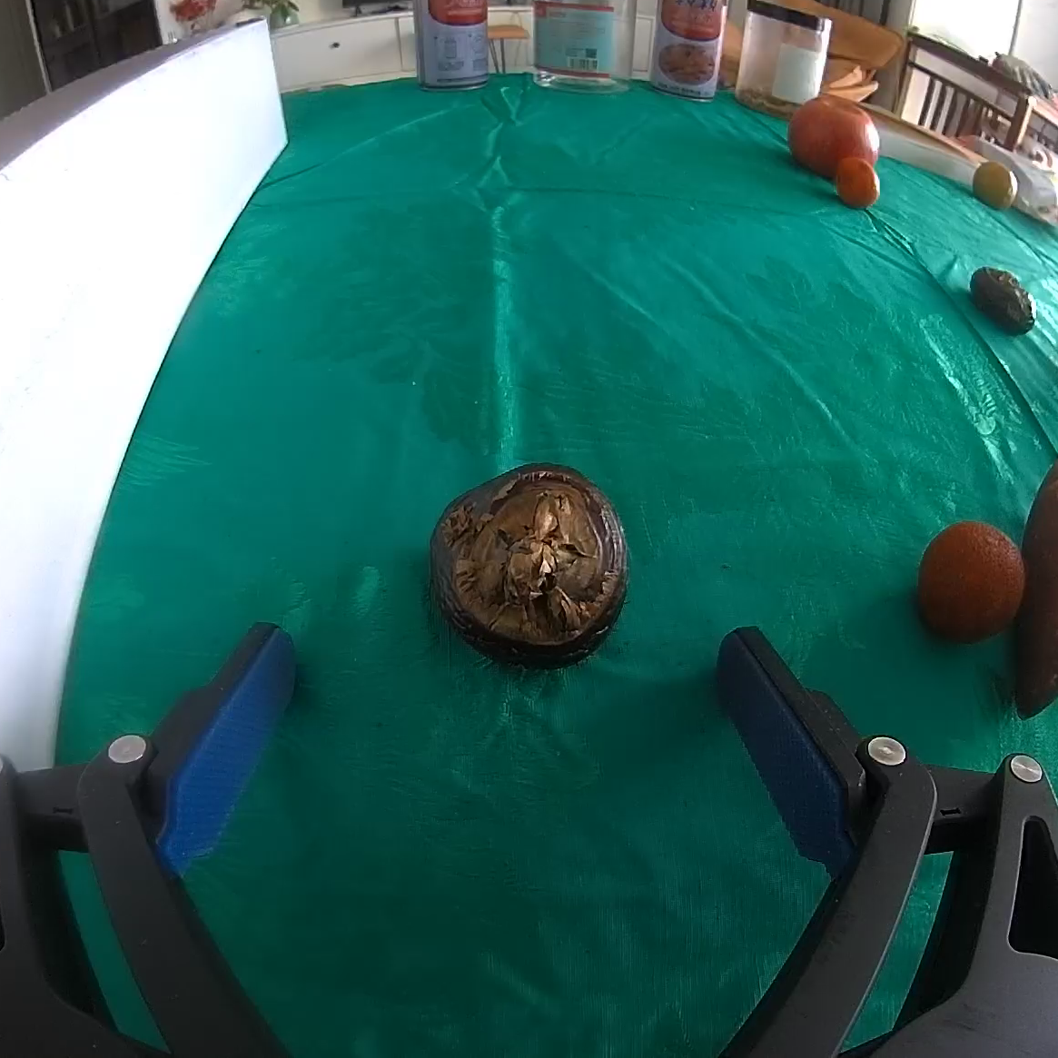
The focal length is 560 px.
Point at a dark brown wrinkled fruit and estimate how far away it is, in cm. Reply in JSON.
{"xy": [527, 556], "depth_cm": 10.2}
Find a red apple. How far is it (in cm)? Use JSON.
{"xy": [829, 129], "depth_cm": 27.1}
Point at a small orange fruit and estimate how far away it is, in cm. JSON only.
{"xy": [855, 178], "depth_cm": 25.8}
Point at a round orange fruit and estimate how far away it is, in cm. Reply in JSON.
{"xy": [971, 572], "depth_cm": 9.9}
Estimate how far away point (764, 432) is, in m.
0.155
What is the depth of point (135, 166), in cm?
14.3
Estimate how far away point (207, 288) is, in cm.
20.9
